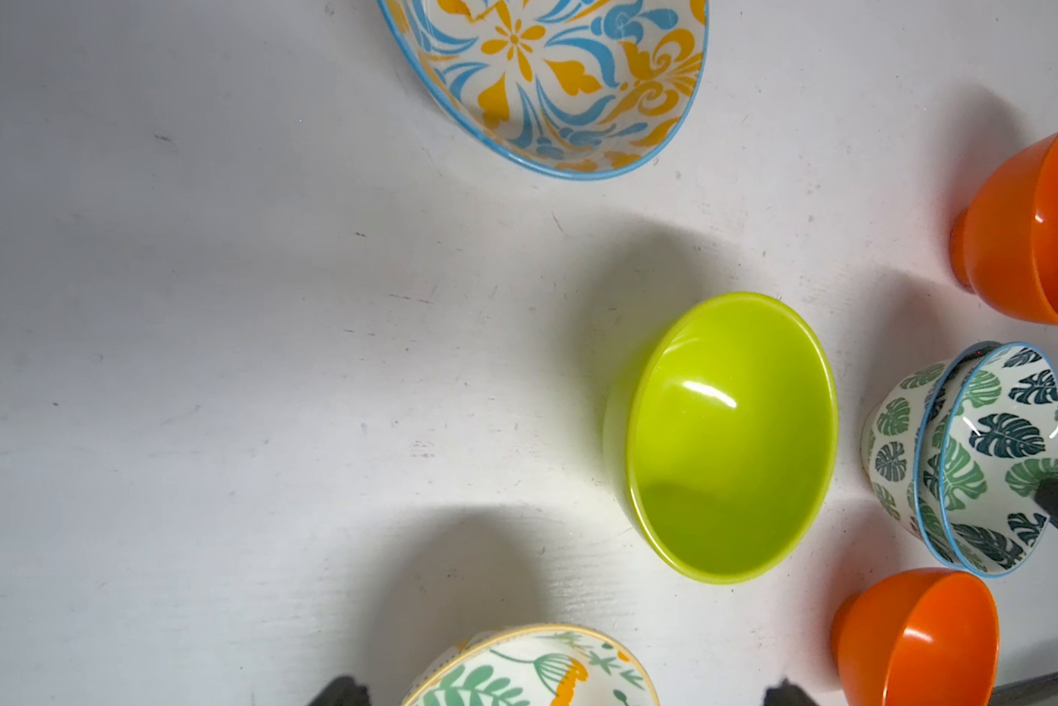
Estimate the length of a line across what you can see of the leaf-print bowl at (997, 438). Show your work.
Real span ~ 12.0 cm
Edges: (977, 575), (1010, 344)
Span in pixels = sqrt((1010 - 977)**2 + (575 - 344)**2) = 233 px
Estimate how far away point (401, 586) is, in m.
0.21
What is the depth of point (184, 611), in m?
0.18
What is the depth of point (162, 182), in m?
0.17
